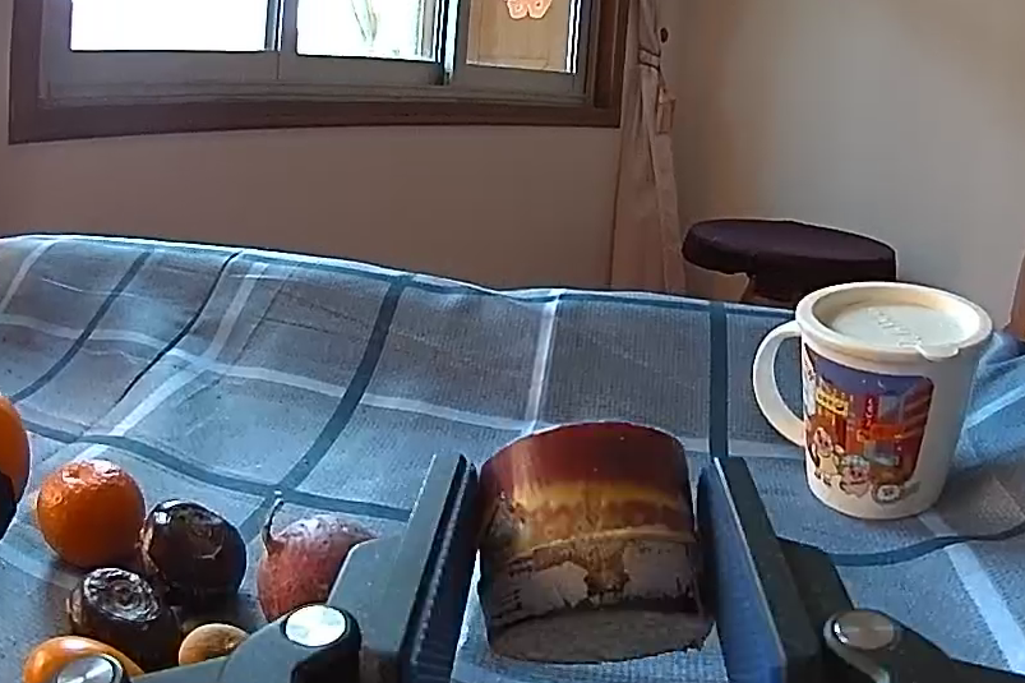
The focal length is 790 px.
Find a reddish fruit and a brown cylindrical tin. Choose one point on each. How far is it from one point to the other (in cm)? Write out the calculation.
Reddish fruit: at (309, 561), depth ≈ 22.0 cm
Brown cylindrical tin: at (590, 541), depth ≈ 10.1 cm
Difference across the image ≈ 10.0 cm
Depth difference = 22.0 - 10.1 = 11.9 cm
Distance = √(difference across the image² + depth difference²) = √(10.0² + 11.9²) = 15.5 cm
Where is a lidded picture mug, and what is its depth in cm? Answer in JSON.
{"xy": [881, 398], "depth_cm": 32.8}
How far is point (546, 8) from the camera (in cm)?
234.7
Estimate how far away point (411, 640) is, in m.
0.078
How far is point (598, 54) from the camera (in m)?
2.382
